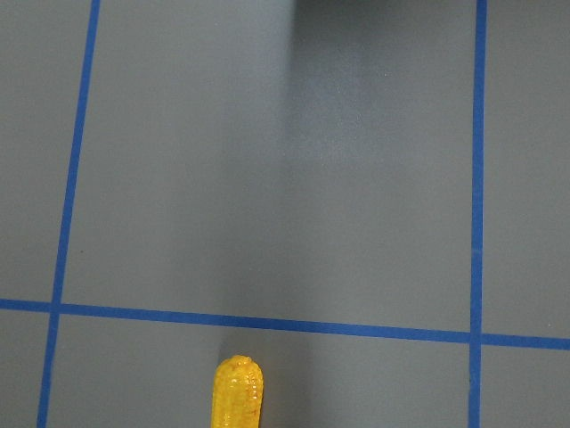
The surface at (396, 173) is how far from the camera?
391 millimeters
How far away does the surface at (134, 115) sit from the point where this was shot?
421 millimeters
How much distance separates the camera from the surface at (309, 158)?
400 millimeters
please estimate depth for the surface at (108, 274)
406 millimeters
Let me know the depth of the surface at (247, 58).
417 millimeters
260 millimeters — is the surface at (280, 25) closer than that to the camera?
no
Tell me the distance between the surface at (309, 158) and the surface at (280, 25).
140 millimeters
